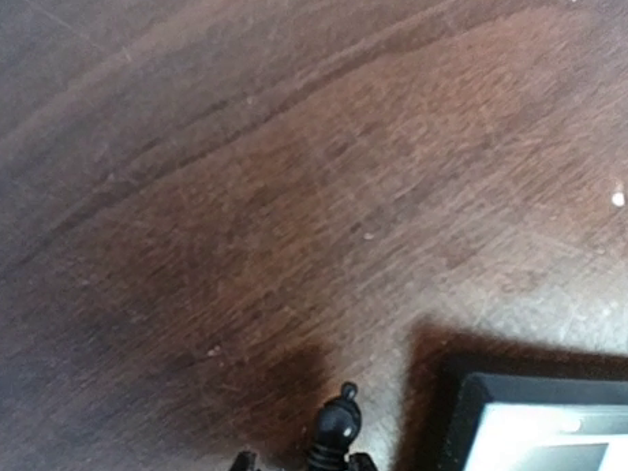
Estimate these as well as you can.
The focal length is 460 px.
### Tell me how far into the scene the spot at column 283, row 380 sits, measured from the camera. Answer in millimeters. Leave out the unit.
100

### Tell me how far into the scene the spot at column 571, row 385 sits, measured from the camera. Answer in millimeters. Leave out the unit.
90

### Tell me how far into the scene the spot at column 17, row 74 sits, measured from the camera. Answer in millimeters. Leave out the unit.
90

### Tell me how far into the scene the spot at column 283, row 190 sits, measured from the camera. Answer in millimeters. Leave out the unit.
97

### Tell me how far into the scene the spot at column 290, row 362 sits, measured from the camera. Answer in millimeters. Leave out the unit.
100

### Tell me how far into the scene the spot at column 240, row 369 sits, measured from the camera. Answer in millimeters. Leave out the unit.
99

